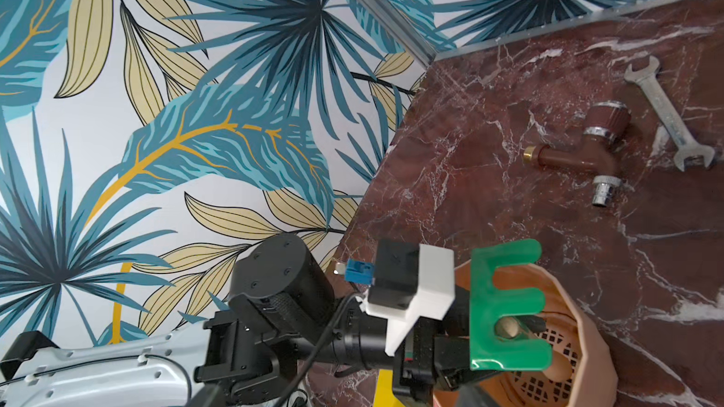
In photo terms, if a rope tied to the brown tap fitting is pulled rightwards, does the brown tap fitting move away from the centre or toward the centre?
away from the centre
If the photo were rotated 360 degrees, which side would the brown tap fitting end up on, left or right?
right
